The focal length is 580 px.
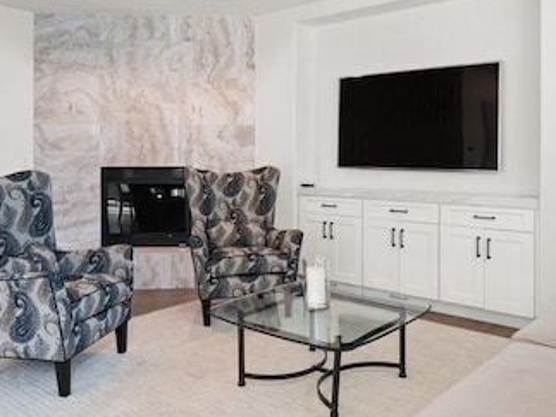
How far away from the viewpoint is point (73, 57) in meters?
5.37

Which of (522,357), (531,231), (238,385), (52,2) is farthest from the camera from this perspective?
(52,2)

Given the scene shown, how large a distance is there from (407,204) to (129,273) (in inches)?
83.8

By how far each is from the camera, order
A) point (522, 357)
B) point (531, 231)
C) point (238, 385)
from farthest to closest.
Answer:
point (531, 231) → point (238, 385) → point (522, 357)

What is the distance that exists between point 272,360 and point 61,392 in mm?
1134

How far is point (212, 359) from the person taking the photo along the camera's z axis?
11.4ft

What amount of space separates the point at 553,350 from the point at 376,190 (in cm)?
289

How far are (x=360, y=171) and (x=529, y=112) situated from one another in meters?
1.54

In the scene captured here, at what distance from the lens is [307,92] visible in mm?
5348

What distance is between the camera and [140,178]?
552 cm

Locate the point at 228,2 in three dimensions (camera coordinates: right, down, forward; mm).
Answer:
(-442, -1821, 4961)

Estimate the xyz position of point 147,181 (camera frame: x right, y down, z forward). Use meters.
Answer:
(-1.25, -0.27, 5.52)

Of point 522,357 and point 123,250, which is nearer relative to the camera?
point 522,357

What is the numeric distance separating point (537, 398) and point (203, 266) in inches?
107

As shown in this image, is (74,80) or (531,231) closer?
(531,231)

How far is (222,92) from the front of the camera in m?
5.51

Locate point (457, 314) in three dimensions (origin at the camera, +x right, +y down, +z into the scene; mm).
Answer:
(1330, 774, 4369)

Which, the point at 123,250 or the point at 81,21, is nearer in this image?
the point at 123,250

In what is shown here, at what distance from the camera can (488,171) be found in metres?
4.39

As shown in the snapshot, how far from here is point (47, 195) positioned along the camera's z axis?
3.61 meters

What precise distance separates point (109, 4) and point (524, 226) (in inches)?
154

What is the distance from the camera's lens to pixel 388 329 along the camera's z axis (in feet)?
9.24

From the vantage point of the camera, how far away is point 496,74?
422cm
